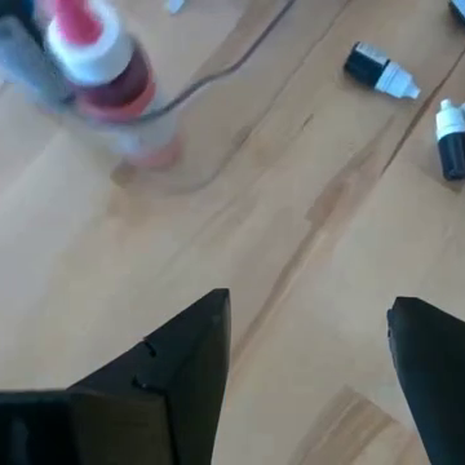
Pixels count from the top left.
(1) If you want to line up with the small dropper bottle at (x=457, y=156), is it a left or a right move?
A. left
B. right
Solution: B
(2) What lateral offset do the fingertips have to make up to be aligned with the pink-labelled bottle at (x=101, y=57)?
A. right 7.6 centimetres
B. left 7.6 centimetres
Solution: B
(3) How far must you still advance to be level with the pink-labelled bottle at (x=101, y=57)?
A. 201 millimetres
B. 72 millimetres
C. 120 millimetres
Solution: B
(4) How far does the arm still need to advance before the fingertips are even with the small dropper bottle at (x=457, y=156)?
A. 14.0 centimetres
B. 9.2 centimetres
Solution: A
